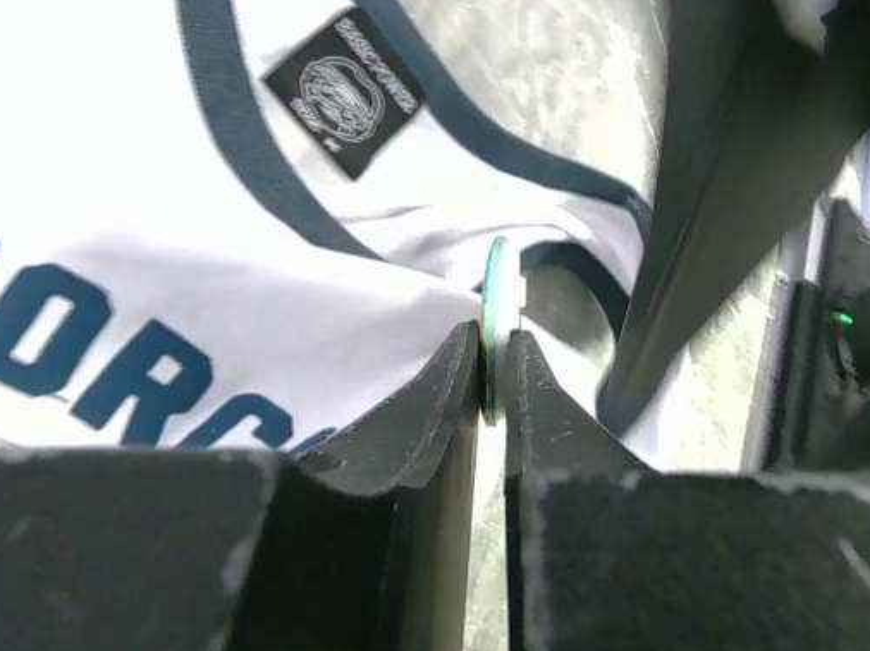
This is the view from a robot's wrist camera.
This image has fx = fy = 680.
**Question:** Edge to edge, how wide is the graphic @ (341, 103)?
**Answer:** 2.7 centimeters

